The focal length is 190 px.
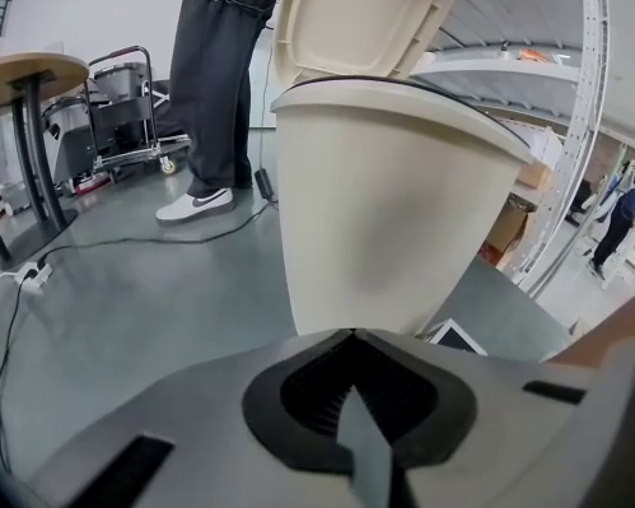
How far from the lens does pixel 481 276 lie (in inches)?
19.39

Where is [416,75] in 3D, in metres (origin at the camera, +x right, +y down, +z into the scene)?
(0.499, -0.957, 0.687)

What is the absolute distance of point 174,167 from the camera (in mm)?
1247

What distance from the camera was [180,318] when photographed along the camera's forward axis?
36.1 centimetres

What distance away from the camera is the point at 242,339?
343 millimetres

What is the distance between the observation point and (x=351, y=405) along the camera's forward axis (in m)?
0.27

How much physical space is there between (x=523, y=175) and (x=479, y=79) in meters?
0.55

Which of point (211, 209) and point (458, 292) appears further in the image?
point (211, 209)

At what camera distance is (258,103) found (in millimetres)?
3621

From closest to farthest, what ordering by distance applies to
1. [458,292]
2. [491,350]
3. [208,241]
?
1. [491,350]
2. [458,292]
3. [208,241]

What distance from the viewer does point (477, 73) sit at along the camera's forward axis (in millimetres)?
409

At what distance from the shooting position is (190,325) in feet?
1.16

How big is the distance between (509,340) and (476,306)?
12.4 cm

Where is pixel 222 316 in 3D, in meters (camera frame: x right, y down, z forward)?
(-0.194, 0.127, 0.376)

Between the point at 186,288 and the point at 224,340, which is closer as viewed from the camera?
the point at 224,340

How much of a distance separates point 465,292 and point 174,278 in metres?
0.77

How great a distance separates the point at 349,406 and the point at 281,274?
1.031 feet
